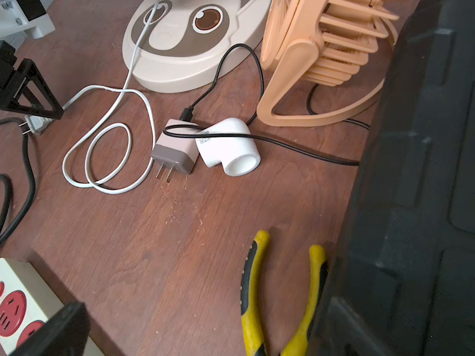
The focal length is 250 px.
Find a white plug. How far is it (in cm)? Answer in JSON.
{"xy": [232, 151], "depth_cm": 21.4}
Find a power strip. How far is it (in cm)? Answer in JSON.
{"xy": [18, 301], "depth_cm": 24.3}
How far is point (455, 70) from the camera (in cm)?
13.3
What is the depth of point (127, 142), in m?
0.31
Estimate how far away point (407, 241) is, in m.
0.11
